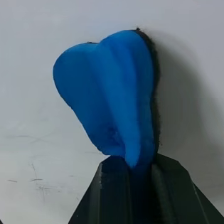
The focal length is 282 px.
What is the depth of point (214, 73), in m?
0.082
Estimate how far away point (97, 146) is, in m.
0.098
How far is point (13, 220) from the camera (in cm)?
20.3
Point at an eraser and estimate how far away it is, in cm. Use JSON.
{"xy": [111, 100], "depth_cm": 8.6}
